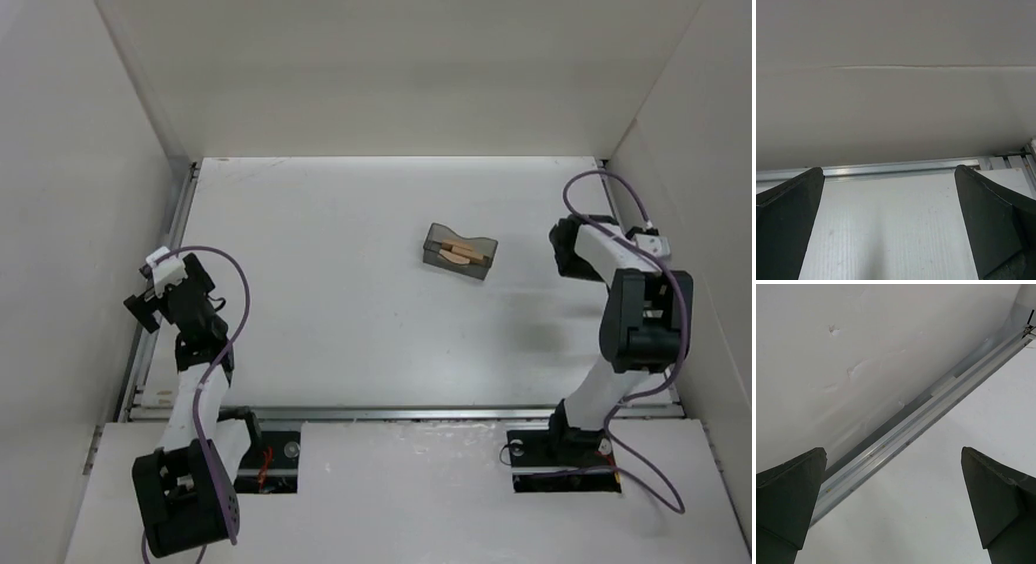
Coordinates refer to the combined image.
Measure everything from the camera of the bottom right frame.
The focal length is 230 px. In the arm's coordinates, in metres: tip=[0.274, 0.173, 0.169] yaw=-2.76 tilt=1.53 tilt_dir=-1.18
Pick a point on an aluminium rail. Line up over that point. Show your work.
Aluminium rail: at (905, 436)
Going straight down, the gripper lands at: (902, 517)
Offset right in the picture ≈ 0.004 m
Offset up in the picture ≈ 0.123 m
Picture right, in the arm's axes = (cos(yaw), sin(yaw)) = (cos(-2.76), sin(-2.76)) = (-0.928, -0.372)
Picture up, in the arm's axes = (-sin(yaw), cos(yaw)) = (0.372, -0.928)
Move = offset right * picture right + offset up * picture up = 0.004 * (-0.928, -0.372) + 0.123 * (0.372, -0.928) = (0.042, -0.116) m
Target = tip + move = (0.274, 0.173) + (0.042, -0.116) = (0.316, 0.057) m
Length of the move = sqrt(0.042^2 + (-0.116)^2) = 0.123 m
Lined up already (within 0.02 m)? 0.123 >= 0.02, so no
